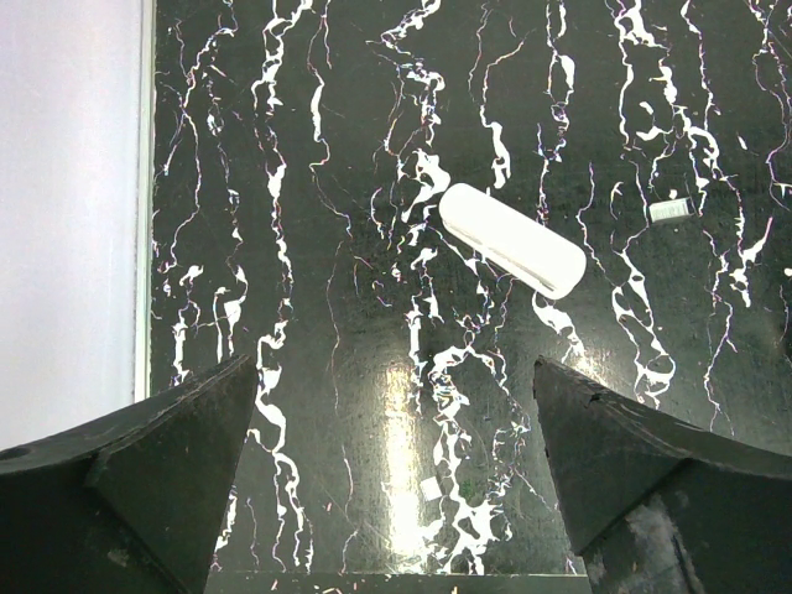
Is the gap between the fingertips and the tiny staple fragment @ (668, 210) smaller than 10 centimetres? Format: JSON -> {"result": false}
